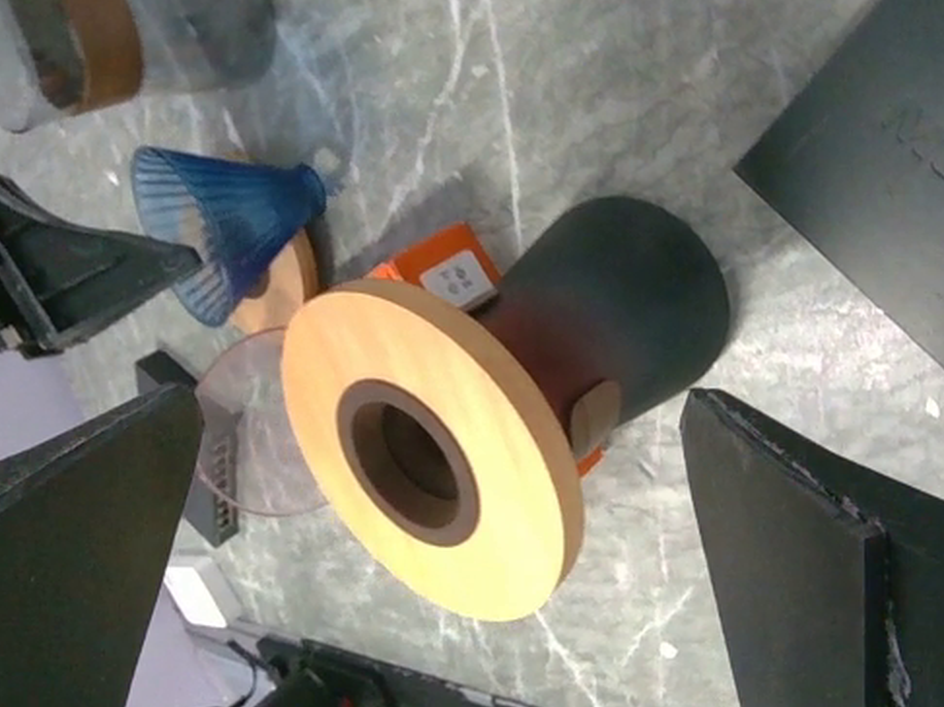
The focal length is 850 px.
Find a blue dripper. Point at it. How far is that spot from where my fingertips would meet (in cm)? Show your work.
Where the fingertips would meet: pixel (440, 401), depth ~ 14.9 cm
Blue dripper: pixel (226, 206), depth ~ 40.5 cm
Forward = object depth - fingertip depth = 40.5 - 14.9 = 25.6 cm
Right of the fingertips ~ -11.3 cm
Down from the fingertips ~ -6.1 cm
Straight-line distance = sqrt(forward**2 + right**2 + down**2) = sqrt(25.6**2 + (-11.3)**2 + (-6.1)**2) = 28.6 cm
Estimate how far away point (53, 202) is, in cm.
72.8
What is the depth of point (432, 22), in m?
0.377
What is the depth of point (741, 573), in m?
0.117
